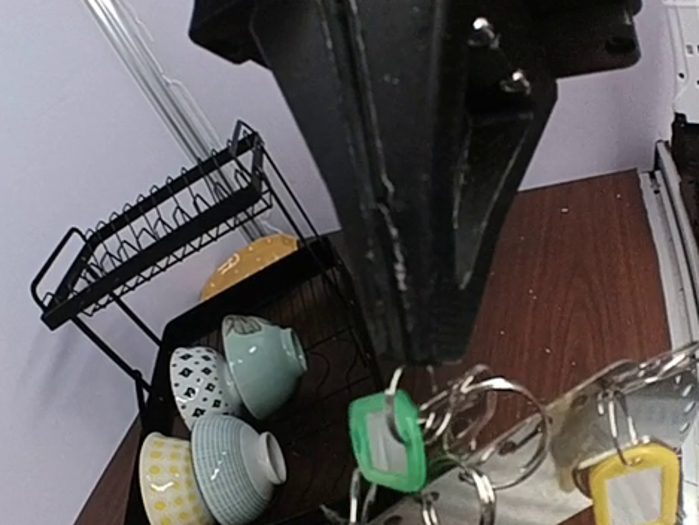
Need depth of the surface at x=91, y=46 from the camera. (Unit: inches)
The surface at x=91, y=46 lies at roughly 28.3 in from the camera.

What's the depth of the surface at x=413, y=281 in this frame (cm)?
The surface at x=413, y=281 is at a depth of 8.7 cm.

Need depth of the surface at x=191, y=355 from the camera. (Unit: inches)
From the lens, the surface at x=191, y=355 is about 20.3 in away.

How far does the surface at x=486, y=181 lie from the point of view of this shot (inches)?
In camera coordinates, the surface at x=486, y=181 has a depth of 4.2 in.

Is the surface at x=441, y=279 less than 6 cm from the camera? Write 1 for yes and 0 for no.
0

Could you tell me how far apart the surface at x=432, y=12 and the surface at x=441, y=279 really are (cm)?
Taking depth into account, the surface at x=432, y=12 and the surface at x=441, y=279 are 4.6 cm apart.

